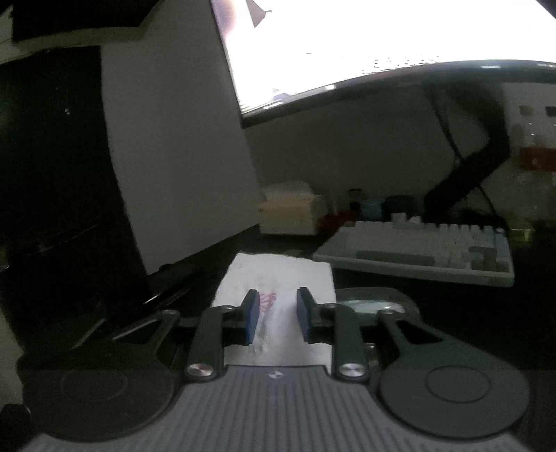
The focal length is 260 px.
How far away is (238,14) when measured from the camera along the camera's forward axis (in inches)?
14.01

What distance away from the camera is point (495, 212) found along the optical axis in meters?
0.401

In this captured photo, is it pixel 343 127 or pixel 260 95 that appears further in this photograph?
pixel 343 127

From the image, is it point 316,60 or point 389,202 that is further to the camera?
point 389,202

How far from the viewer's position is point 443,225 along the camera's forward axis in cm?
35.9

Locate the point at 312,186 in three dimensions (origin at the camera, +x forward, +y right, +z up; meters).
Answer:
(0.706, 0.107, 0.122)

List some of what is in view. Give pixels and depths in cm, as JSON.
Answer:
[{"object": "white keyboard", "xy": [427, 250], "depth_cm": 31.5}, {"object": "cream box", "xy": [292, 212], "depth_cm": 55.2}, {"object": "bright monitor", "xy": [382, 42], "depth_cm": 25.4}, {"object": "towel", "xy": [278, 278], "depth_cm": 14.2}]

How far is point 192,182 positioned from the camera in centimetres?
103.3

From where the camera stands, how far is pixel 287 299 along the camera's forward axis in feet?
0.427

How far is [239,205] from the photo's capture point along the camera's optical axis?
902 millimetres

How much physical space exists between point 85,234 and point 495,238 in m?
1.374

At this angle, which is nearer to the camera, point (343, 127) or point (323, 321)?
point (323, 321)

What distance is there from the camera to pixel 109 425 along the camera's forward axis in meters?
0.032

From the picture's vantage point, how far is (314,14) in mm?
289

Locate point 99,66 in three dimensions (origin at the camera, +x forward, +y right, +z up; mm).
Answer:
(889, -885, 832)

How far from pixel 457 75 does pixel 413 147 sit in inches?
11.62

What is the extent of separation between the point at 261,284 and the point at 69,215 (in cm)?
119.3

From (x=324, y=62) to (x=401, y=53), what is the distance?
0.118 m
